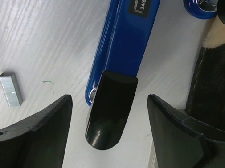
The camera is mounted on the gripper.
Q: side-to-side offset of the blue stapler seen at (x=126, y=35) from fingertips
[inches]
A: right: 0.4 in
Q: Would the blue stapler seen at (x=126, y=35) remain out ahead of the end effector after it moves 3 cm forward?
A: no
